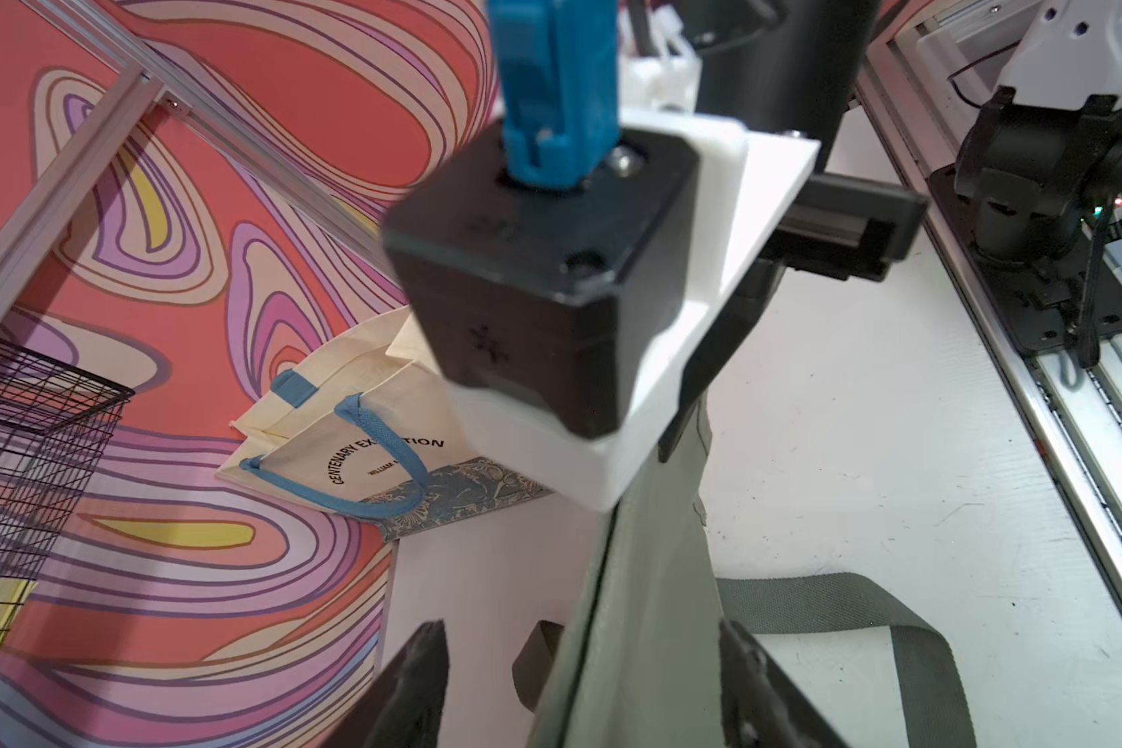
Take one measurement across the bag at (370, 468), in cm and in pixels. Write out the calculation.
Real size ≈ 25.5 cm
Endpoints: (295, 367), (417, 530)
Apparent size = √((417 − 295)² + (530 − 367)²) = 204 px
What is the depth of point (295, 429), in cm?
55.2
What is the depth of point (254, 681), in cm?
50.5
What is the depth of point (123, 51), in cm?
52.0
